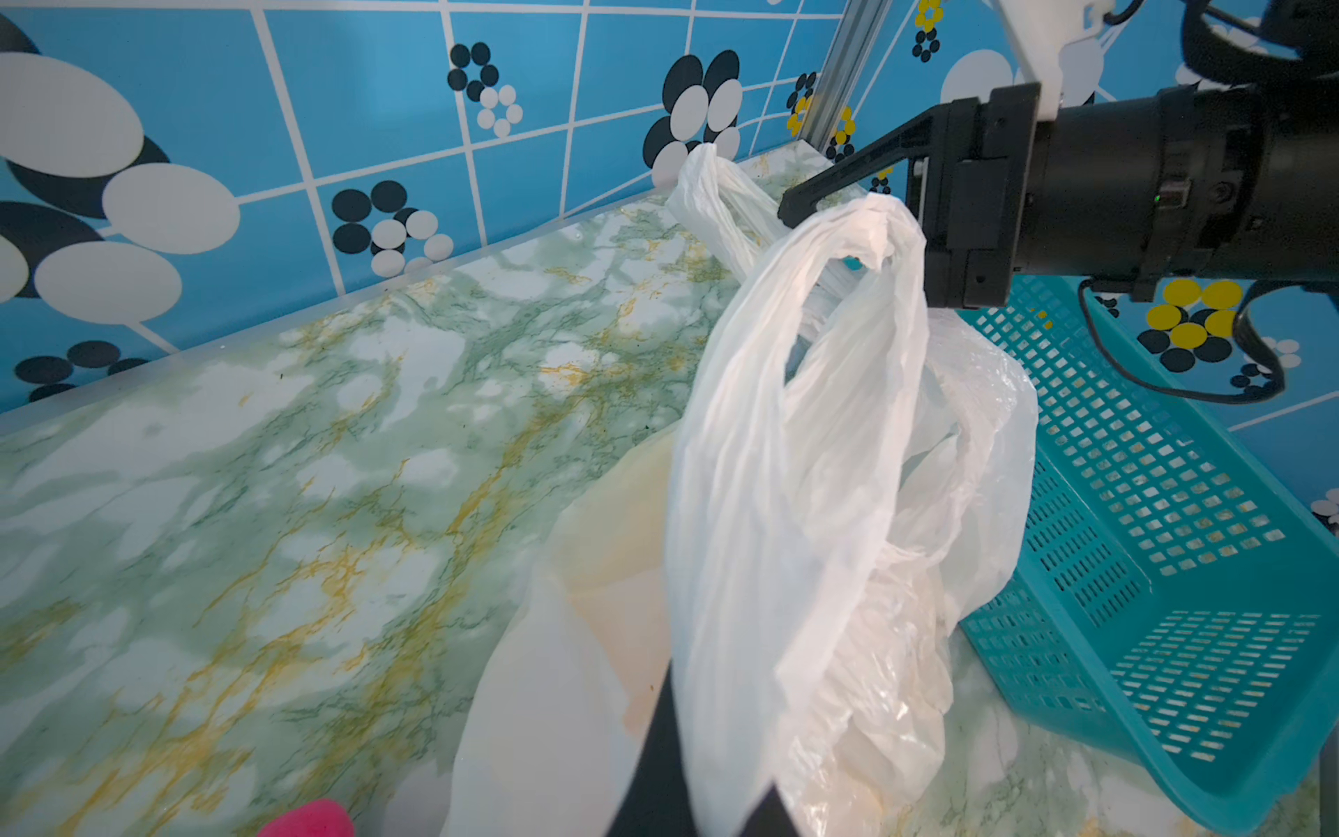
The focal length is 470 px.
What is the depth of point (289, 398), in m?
0.303
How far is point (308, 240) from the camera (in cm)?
33.7
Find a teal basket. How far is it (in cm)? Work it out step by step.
Location: (1155, 637)
Edges: (997, 685), (1235, 442)
Apparent span = √((1235 − 997)² + (685 − 442)²) = 340 px
Physical span ≈ 24.6 cm
Distance = focal length × physical span / apparent span = 470 × 24.6 / 340 = 34.0 cm
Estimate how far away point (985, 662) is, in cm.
31.5
